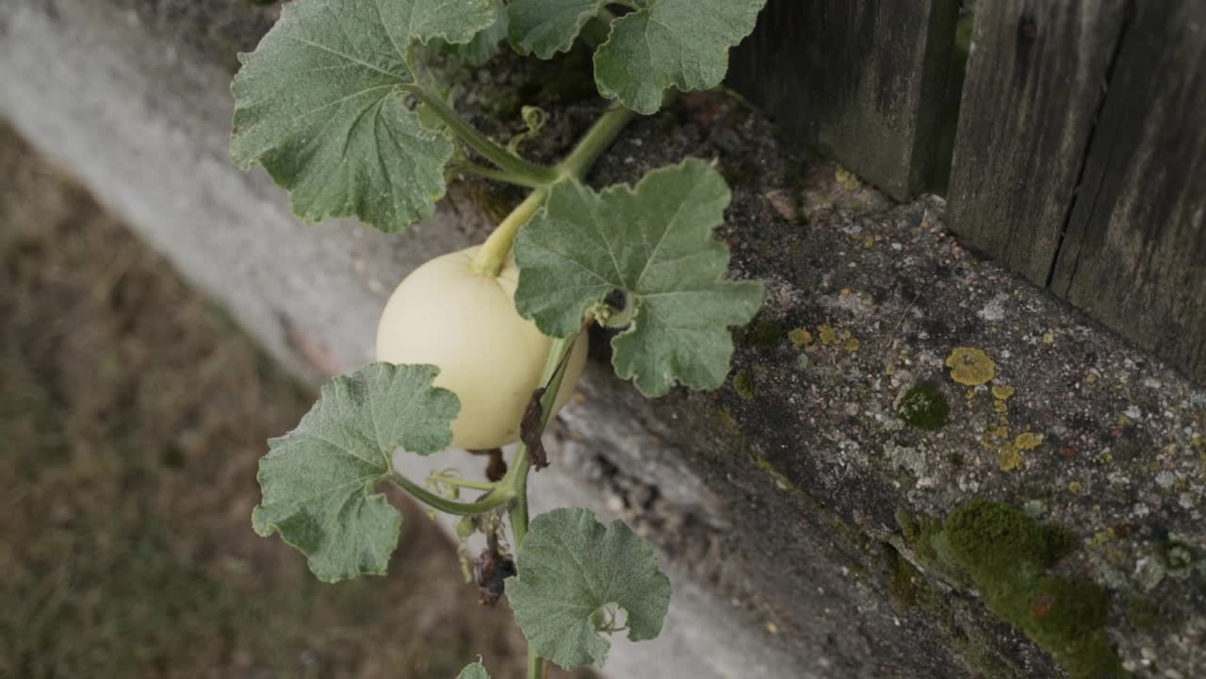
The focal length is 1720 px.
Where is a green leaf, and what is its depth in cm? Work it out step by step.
Position in the image: (641, 269)
Edge pixels: (542, 213), (732, 343)
Size in the image = sqrt((732 - 542)^2 + (343 - 213)^2) = 230 px
Physical size: about 12.8 cm
Depth = focal length * physical size / size in the image = 1720 * 12.8 / 230 = 95.7 cm
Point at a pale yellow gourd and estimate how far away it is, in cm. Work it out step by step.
Position in the image: (473, 346)
Edge pixels: (410, 273), (555, 413)
Size in the image = sqrt((555 - 410)^2 + (413 - 273)^2) = 202 px
Physical size: about 12.6 cm
Depth = focal length * physical size / size in the image = 1720 * 12.6 / 202 = 107.3 cm
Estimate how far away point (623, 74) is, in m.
1.008
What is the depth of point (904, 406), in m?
1.020
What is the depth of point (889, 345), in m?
1.043
